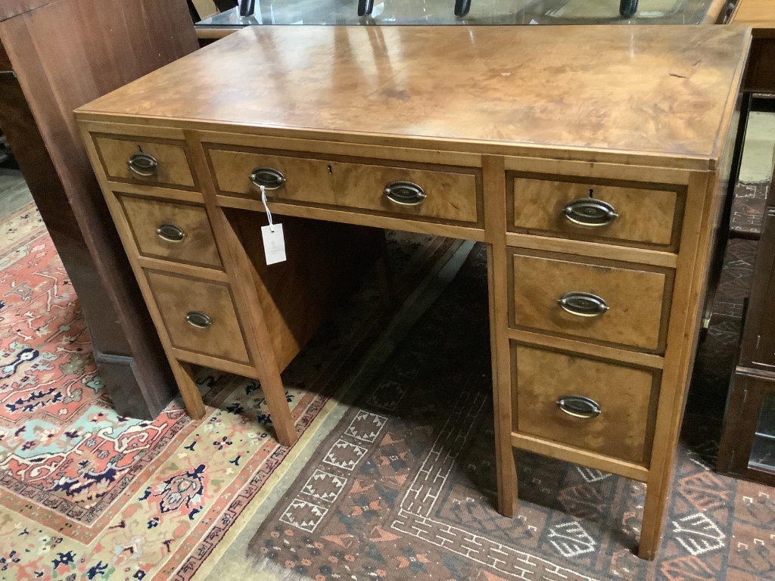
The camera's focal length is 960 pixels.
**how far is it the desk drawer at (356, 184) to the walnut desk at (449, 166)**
About 19.5 centimeters

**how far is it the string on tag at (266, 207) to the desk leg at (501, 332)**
About 50.8 centimeters

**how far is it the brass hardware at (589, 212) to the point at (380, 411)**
About 96.9 centimeters

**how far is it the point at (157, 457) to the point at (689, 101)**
About 146.1 centimeters

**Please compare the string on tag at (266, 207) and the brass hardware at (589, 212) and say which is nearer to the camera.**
The brass hardware

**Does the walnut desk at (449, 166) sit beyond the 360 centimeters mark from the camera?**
No

